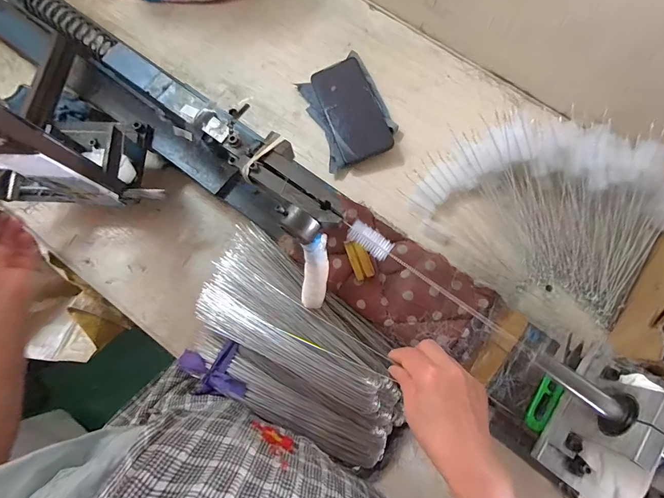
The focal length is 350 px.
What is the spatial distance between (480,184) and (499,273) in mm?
127

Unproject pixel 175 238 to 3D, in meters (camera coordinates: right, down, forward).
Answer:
(-0.221, -0.016, 0.507)

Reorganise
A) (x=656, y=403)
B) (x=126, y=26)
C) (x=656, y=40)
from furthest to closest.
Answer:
(x=126, y=26) > (x=656, y=40) > (x=656, y=403)

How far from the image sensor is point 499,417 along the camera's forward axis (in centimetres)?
47.3

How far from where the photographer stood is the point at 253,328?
440 millimetres

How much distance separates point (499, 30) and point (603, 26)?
13.4 centimetres

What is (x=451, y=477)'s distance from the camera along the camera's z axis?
0.28 meters

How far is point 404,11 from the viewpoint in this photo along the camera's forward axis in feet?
1.75

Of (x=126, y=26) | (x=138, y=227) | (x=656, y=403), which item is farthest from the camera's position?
(x=126, y=26)

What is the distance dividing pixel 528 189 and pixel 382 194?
0.644ft

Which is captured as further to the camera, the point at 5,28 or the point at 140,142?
the point at 5,28

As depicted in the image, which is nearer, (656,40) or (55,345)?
(656,40)

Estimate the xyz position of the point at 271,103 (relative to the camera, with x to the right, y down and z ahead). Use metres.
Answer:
(-0.093, -0.228, 0.541)

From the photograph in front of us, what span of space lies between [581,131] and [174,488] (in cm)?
56.9

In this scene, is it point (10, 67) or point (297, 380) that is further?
point (10, 67)

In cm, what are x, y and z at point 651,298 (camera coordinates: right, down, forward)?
(38.5, 5.9, 39.7)

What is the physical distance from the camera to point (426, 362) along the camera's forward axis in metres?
0.32

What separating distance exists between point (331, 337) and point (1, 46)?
0.72 metres

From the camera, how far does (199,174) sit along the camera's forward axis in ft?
1.52

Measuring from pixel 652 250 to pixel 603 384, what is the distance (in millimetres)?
247

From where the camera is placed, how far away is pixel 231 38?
55.7 cm

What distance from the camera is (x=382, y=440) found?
1.320ft

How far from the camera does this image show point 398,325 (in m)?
0.41
